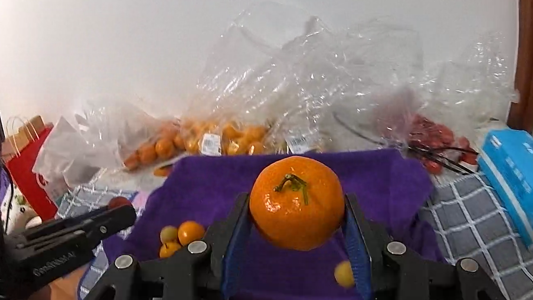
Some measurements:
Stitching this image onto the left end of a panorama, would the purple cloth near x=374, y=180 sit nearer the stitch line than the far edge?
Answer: yes
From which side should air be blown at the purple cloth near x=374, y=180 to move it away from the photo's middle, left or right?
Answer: left
